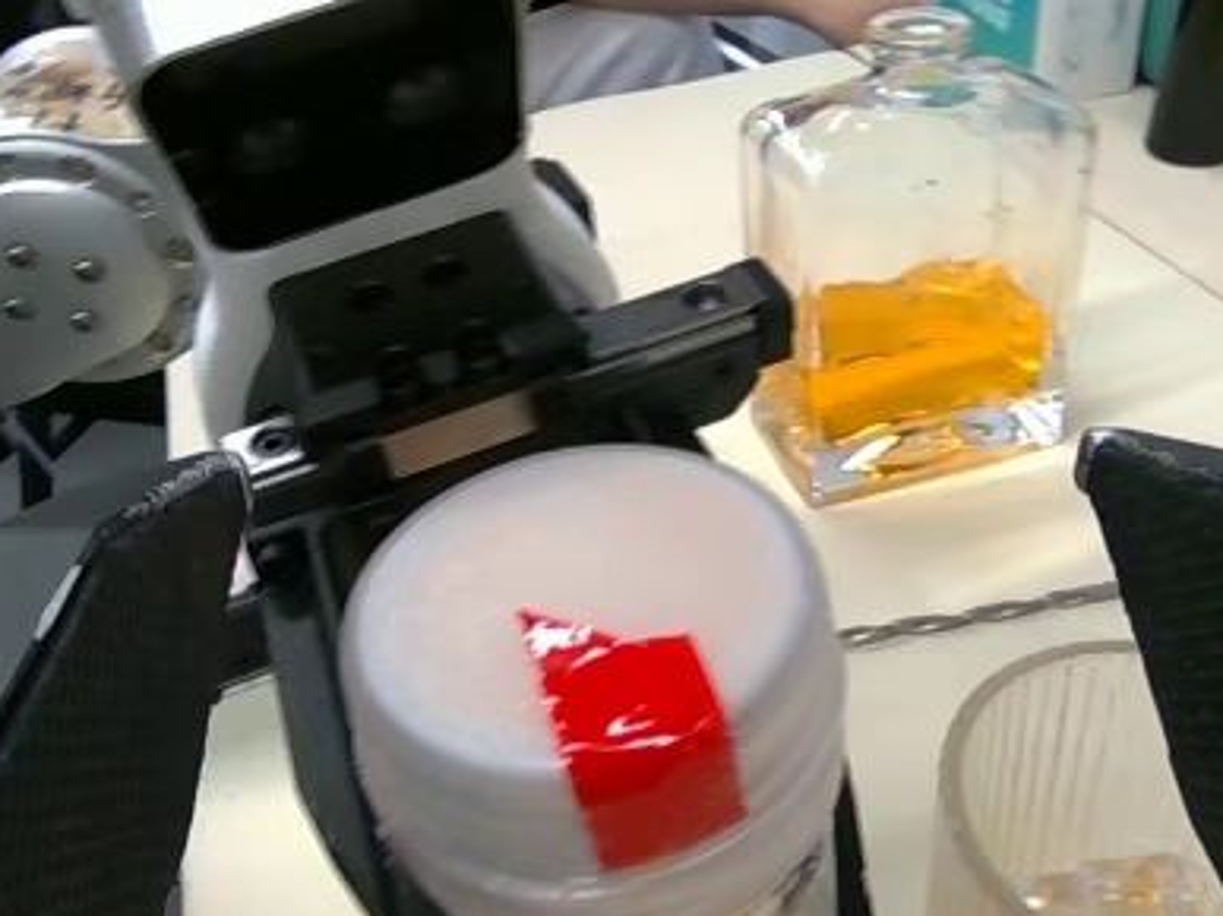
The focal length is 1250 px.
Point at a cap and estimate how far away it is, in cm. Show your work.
Location: (649, 557)
Edge pixels: (357, 761), (835, 641)
Span in pixels = sqrt((835 - 357)**2 + (761 - 641)**2) = 493 px
Real span ~ 3.5 cm
Distance = focal length * real span / span in pixels = 1250 * 3.5 / 493 = 8.9 cm
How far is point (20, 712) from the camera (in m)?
0.064
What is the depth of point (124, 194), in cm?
22.1
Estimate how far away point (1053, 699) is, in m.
0.211
